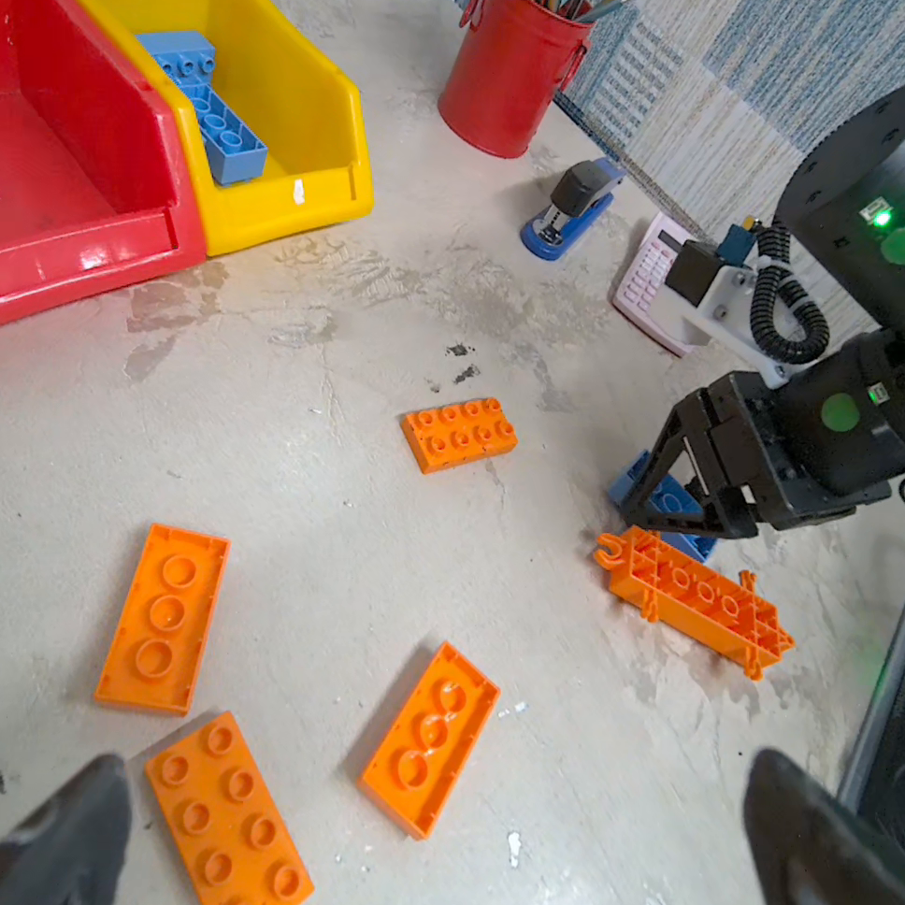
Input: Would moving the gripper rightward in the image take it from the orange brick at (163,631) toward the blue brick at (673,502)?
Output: yes
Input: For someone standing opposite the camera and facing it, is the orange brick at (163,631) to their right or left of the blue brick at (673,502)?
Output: right
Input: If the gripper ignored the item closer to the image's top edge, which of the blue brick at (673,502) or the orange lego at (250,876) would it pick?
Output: the orange lego
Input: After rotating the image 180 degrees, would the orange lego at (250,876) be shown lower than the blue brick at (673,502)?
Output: no
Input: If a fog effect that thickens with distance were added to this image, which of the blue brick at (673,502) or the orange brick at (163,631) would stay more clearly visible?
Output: the orange brick
